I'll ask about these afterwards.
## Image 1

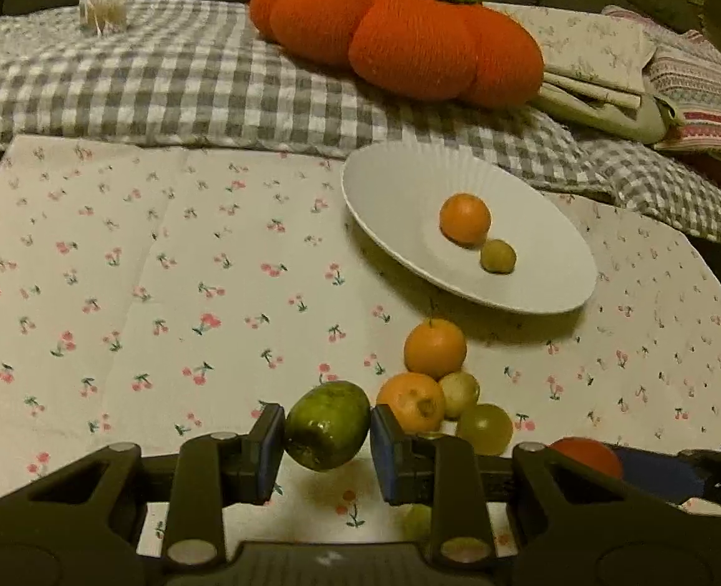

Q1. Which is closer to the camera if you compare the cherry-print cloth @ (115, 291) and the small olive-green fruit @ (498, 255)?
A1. The cherry-print cloth.

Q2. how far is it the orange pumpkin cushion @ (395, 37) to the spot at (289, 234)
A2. 226 millimetres.

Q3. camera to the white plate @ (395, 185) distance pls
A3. 377 millimetres.

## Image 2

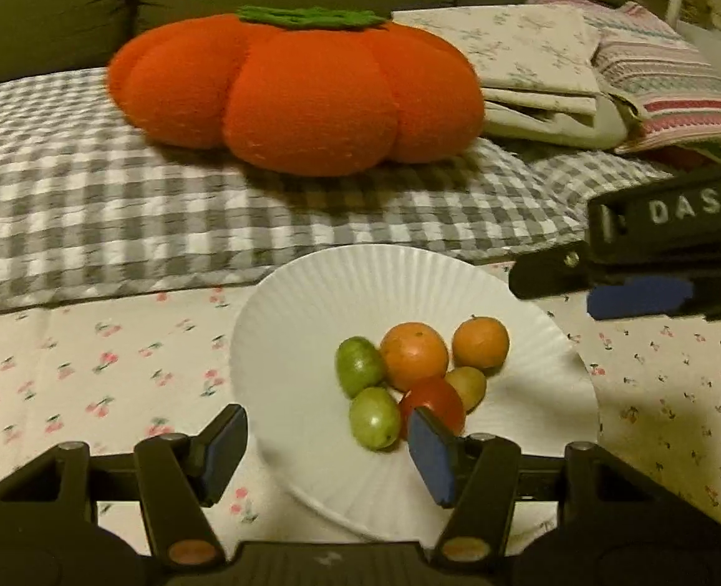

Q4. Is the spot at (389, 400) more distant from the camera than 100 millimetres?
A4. Yes.

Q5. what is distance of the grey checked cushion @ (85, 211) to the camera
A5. 294 millimetres.

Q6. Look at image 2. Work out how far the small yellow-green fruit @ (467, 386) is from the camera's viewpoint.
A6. 257 millimetres.

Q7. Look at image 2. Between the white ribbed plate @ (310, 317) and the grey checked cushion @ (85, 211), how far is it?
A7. 186 millimetres.

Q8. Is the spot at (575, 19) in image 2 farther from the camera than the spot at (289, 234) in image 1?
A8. Yes.

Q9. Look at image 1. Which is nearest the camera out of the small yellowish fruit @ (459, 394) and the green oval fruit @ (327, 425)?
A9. The green oval fruit.

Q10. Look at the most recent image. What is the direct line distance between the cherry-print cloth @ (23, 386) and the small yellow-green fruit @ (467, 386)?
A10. 274 millimetres.

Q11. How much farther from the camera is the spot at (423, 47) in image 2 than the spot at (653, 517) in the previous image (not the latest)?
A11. 312 millimetres.

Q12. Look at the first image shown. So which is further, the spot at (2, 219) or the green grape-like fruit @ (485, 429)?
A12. The spot at (2, 219).

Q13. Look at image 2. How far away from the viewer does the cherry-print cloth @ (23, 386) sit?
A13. 232 millimetres.

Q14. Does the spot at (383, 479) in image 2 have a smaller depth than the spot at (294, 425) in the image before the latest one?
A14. No.

